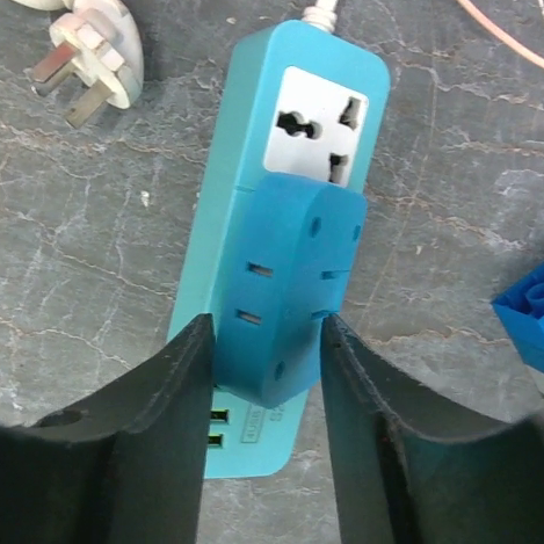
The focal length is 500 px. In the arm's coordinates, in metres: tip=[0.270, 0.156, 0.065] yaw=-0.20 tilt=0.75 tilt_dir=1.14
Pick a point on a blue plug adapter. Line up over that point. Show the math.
Blue plug adapter: pixel (288, 277)
Spot straight below the gripper: (267, 323)
Offset right in the picture ~ 0.003 m
Offset up in the picture ~ 0.017 m
Picture right, in the arm's axes = (cos(yaw), sin(yaw)) = (cos(-0.20), sin(-0.20)) = (0.980, -0.199)
Picture up, in the arm's axes = (-sin(yaw), cos(yaw)) = (0.199, 0.980)
Move = offset right * picture right + offset up * picture up = 0.003 * (0.980, -0.199) + 0.017 * (0.199, 0.980) = (0.006, 0.016) m
Goal = tip + move = (0.270, 0.156) + (0.006, 0.016) = (0.276, 0.172) m
Length of the move = sqrt(0.006**2 + 0.016**2) = 0.017 m
Already lined up (within 0.02 m)? 0.017 < 0.02, so yes
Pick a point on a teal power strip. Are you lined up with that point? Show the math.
Teal power strip: pixel (304, 69)
Spot straight below the gripper: (267, 323)
Offset right in the picture ~ 0.014 m
Offset up in the picture ~ 0.075 m
Picture right, in the arm's axes = (cos(yaw), sin(yaw)) = (cos(-0.20), sin(-0.20)) = (0.980, -0.199)
Picture up, in the arm's axes = (-sin(yaw), cos(yaw)) = (0.199, 0.980)
Move = offset right * picture right + offset up * picture up = 0.014 * (0.980, -0.199) + 0.075 * (0.199, 0.980) = (0.029, 0.071) m
Goal = tip + move = (0.270, 0.156) + (0.029, 0.071) = (0.299, 0.227) m
Length of the move = sqrt(0.029**2 + 0.071**2) = 0.077 m
Lined up (within 0.02 m)? 0.077 >= 0.02, so no
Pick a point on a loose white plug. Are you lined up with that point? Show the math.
Loose white plug: pixel (88, 69)
Spot straight below the gripper: (267, 323)
Offset right in the picture ~ -0.052 m
Offset up in the picture ~ 0.079 m
Picture right, in the arm's axes = (cos(yaw), sin(yaw)) = (cos(-0.20), sin(-0.20)) = (0.980, -0.199)
Picture up, in the arm's axes = (-sin(yaw), cos(yaw)) = (0.199, 0.980)
Move = offset right * picture right + offset up * picture up = -0.052 * (0.980, -0.199) + 0.079 * (0.199, 0.980) = (-0.035, 0.088) m
Goal = tip + move = (0.270, 0.156) + (-0.035, 0.088) = (0.235, 0.244) m
Length of the move = sqrt((-0.035)**2 + 0.088**2) = 0.095 m
Lined up (within 0.02 m)? 0.095 >= 0.02, so no
